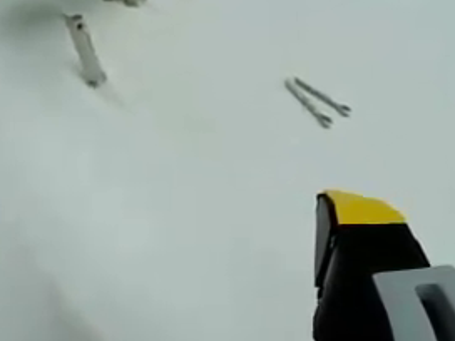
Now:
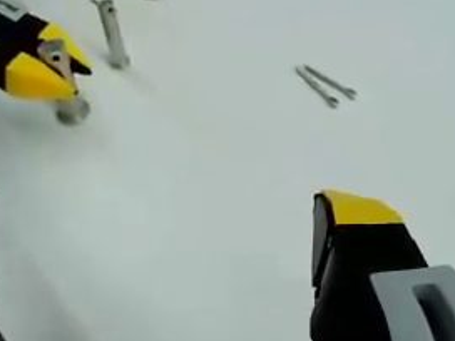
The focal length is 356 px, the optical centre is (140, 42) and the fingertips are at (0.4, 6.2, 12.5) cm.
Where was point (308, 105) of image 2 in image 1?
[298, 123]
